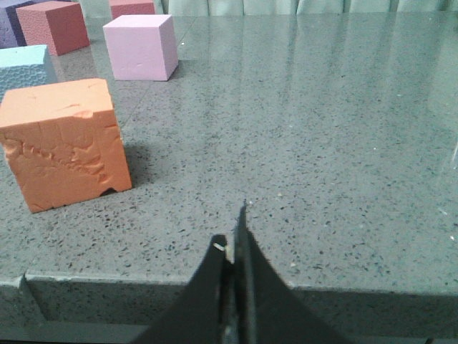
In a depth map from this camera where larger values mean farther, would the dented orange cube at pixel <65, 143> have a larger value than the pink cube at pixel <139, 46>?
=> no
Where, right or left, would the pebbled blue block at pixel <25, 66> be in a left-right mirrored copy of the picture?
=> right
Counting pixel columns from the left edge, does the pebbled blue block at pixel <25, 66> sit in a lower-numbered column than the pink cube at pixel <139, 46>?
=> yes
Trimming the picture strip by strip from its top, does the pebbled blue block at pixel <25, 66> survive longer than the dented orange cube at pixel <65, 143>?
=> no
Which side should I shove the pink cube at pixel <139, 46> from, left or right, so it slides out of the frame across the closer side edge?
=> right
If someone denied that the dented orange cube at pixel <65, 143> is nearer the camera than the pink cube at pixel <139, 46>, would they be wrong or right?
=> wrong
